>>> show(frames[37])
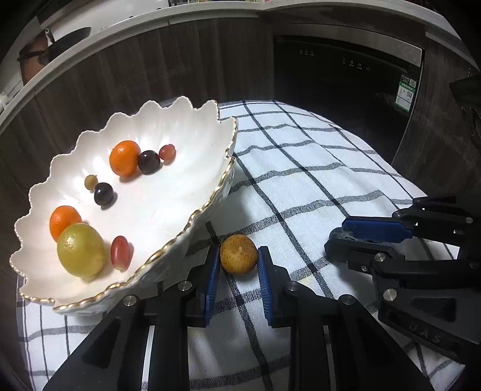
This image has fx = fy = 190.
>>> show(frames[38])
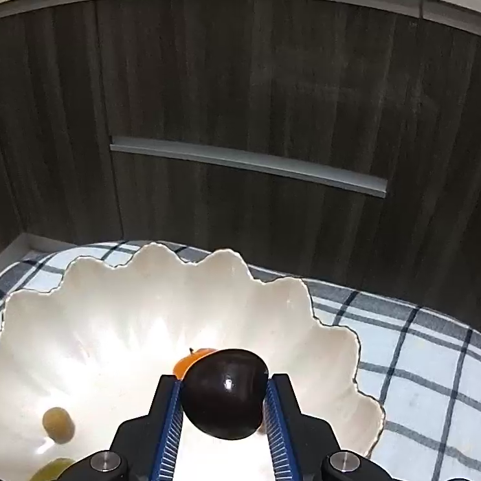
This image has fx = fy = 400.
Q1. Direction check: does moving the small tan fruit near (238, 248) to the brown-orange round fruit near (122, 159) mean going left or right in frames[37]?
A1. left

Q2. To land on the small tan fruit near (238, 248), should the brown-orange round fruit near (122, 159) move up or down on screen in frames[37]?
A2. down

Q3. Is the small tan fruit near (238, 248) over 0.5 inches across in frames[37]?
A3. yes

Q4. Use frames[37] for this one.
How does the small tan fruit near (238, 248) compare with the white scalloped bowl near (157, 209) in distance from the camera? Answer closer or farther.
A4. closer

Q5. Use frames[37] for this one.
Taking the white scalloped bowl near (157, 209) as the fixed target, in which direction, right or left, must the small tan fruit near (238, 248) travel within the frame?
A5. left

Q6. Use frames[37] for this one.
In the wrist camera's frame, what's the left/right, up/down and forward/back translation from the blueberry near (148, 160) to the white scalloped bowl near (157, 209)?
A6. 1.1 inches right, then 2.2 inches down, then 1.0 inches back

